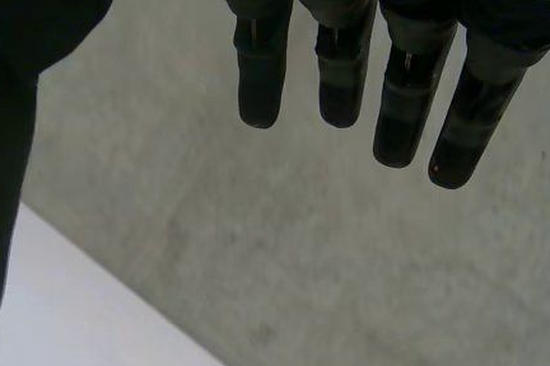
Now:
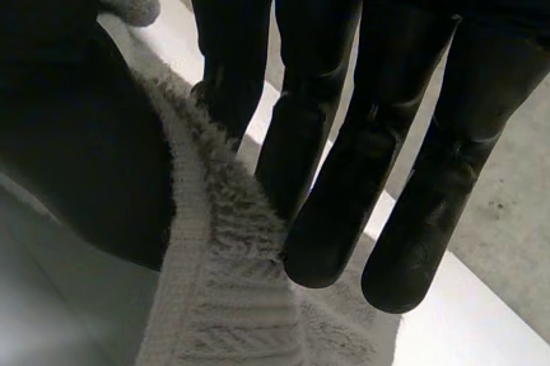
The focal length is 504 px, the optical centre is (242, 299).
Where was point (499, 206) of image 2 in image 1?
[267, 331]
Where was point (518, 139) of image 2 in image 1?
[272, 275]
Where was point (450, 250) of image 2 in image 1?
out of view
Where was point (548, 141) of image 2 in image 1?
[294, 276]
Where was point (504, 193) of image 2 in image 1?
[269, 320]
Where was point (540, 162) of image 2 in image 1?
[291, 293]
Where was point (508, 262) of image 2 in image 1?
out of view
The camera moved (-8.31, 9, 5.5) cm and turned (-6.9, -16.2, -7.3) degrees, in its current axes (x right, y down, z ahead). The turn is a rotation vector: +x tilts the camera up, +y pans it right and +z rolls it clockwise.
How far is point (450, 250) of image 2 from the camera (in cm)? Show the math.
In image 1: out of view, so can't triangulate
Estimated depth ≈ 63.4 cm
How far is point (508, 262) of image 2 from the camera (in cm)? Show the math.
In image 1: out of view, so can't triangulate
Estimated depth ≈ 60.0 cm
